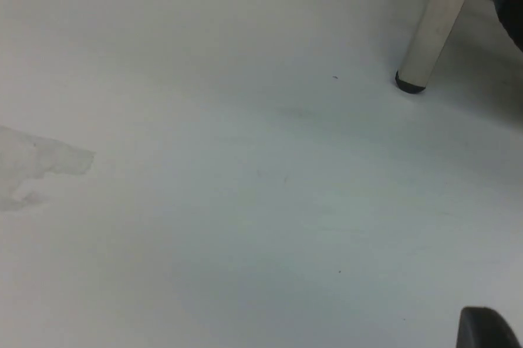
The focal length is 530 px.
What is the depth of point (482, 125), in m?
0.355
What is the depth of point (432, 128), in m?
0.336
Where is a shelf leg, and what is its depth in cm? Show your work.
Position in the image: (425, 47)
Opposite edges: (412, 36), (442, 49)
Apparent size = sqrt((442 - 412)**2 + (49 - 36)**2) = 33 px
Physical size ~ 2.0 cm
Distance = focal length * physical size / apparent size = 530 * 2.0 / 33 = 32.1 cm
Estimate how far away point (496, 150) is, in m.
0.341
